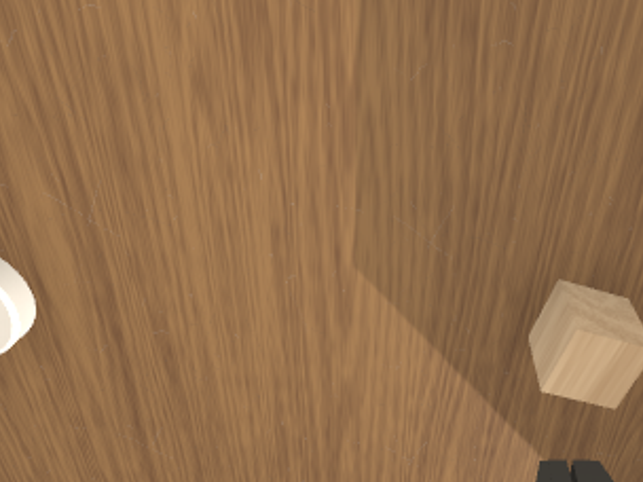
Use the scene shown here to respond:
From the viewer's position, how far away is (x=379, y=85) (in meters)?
0.30

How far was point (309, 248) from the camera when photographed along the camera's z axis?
367 mm

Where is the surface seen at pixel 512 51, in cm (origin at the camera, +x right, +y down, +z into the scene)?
(10.7, -10.4, 27.8)

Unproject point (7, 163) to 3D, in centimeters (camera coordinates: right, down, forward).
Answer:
(-18.2, -4.7, 37.7)

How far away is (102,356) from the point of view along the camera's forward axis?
1.475ft

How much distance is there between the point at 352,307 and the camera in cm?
38.6

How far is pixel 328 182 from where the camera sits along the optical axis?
34.0 centimetres

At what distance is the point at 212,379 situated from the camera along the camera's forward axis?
44.4 cm

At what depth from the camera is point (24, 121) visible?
35.9 centimetres

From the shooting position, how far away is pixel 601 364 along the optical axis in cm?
30.6

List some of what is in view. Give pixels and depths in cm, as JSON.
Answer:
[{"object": "block", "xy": [589, 345], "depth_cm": 30.0}]
